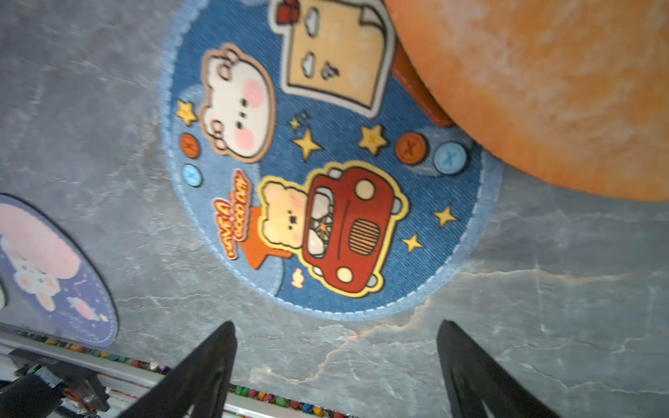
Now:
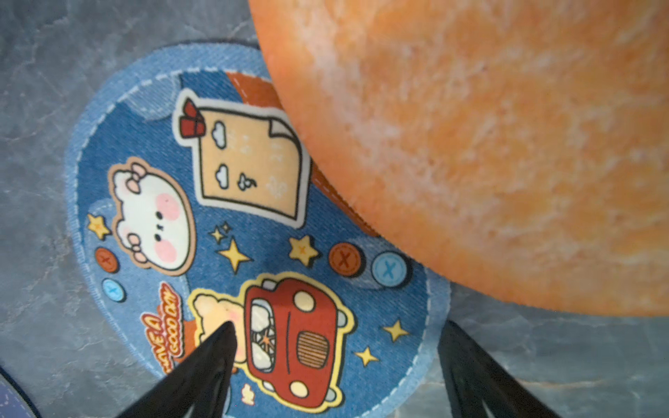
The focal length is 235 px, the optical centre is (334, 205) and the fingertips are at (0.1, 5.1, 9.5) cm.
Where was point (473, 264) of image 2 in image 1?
[530, 148]
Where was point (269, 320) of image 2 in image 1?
[329, 208]
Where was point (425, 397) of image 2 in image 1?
[456, 286]
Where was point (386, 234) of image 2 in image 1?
[454, 116]
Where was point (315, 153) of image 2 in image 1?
[403, 32]
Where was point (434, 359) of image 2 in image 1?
[473, 250]
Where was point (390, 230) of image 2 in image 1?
[459, 111]
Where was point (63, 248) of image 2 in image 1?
[148, 136]
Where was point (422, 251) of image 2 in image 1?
[485, 133]
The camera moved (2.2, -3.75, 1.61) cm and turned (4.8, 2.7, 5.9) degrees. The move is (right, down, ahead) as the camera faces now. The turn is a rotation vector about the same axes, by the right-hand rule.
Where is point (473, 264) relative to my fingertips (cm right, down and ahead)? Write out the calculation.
Match in image 1: (530, 148)
Lens distortion: small
Without the rotation = (530, 148) rotated by (-4.8, -2.7, -5.9) degrees = (503, 152)
Disparity in y = 152 - 264 = -112 px
Pixels from centre = 152 - 205 = -53 px
Depth = (focal length * move down - pixels from centre * move ahead) / disparity = (235 * (-3.75) - (-53) * 1.61) / (-112) = (-881.25 - (-85.33)) / (-112) = -795.92 / (-112) = 7.1 cm
Right of the camera = (x - centre x) * depth / focal length = (473 - 334) * 7.1 / 235 = 4.2 cm
Down from the camera = (y - centre y) * depth / focal length = (264 - 205) * 7.1 / 235 = 1.8 cm
Offset = (right, down, depth) - fingertips = (4.2, 1.8, 7.1) - (0.1, 5.1, 9.5) = (4.1, -3.3, -2.4) cm
Is that point where the fingertips would close? no
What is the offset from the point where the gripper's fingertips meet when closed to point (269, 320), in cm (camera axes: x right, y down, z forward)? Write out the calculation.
Match in image 1: (329, 208)
Lens distortion: small
Without the rotation = (329, 208) rotated by (-4.8, -2.7, -5.9) degrees = (319, 229)
Disparity in y = 229 - 320 = -91 px
Pixels from centre = 229 - 205 = 24 px
Depth = (focal length * move down - pixels from centre * move ahead) / disparity = (235 * (-3.75) - 24 * 1.61) / (-91) = (-881.25 - 38.64) / (-91) = -919.89 / (-91) = 10.1 cm
Right of the camera: about -2.8 cm
Down from the camera: about 4.6 cm
Offset = (right, down, depth) - fingertips = (-2.8, 4.6, 10.1) - (0.1, 5.1, 9.5) = (-2.9, -0.5, 0.6) cm
Is that point where the fingertips would close? maybe
